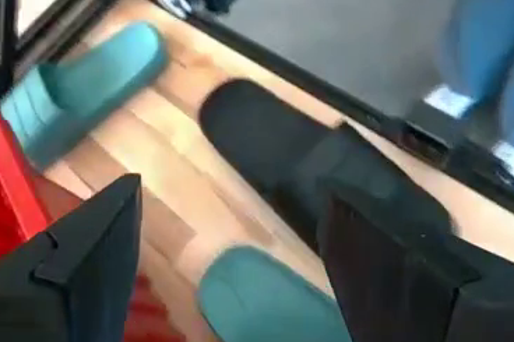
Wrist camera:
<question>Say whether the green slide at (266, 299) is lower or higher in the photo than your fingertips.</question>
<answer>lower</answer>
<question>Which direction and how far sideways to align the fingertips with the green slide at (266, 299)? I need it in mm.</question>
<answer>right by 49 millimetres</answer>
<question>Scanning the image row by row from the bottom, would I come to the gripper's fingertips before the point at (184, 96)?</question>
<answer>yes</answer>
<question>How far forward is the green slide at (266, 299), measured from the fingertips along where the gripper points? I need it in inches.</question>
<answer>8.1 inches</answer>
